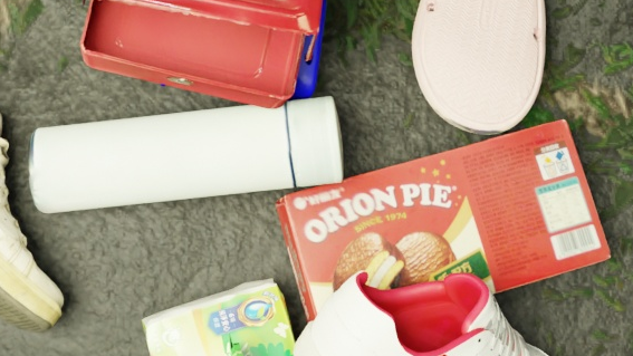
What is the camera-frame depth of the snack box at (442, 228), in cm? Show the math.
Edges: (293, 270), (590, 188)
Physical span parallel to the image plane: about 24.0 cm
Apparent span = sqrt((590 - 293)^2 + (270 - 188)^2) = 308 px
Focal length: about 1020 px
Distance from the camera = focal length * physical span / apparent span = 1020 * 24.0 / 308 = 79.5 cm
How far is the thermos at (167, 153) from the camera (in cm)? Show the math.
Edges: (28, 173), (342, 139)
Physical span parallel to the image plane: about 23.6 cm
Apparent span = sqrt((342 - 28)^2 + (173 - 139)^2) = 316 px
Distance from the camera = focal length * physical span / apparent span = 1020 * 23.6 / 316 = 76.2 cm
